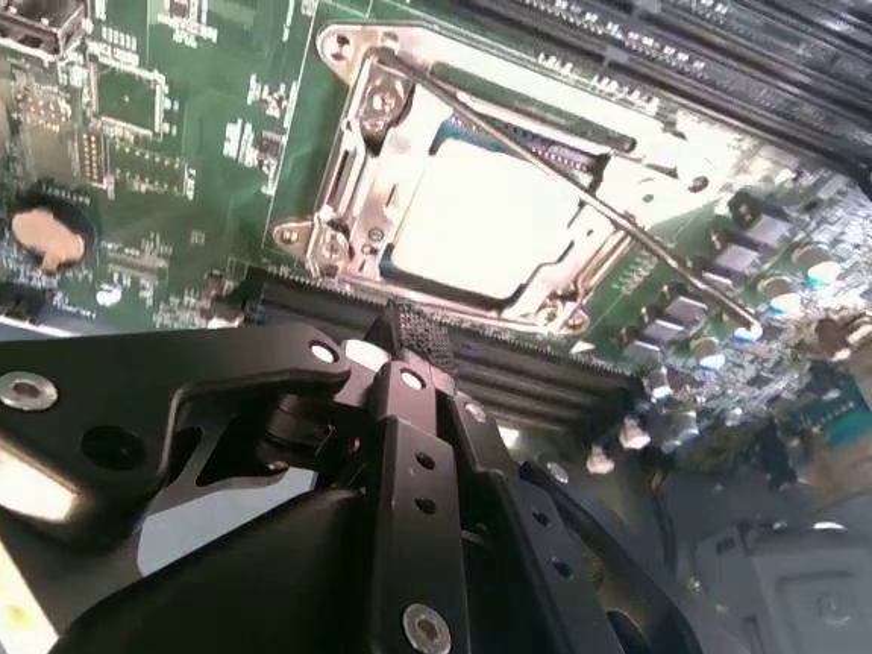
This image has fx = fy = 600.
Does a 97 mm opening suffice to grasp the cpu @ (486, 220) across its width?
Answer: yes
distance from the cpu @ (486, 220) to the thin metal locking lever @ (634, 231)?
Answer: 40 mm
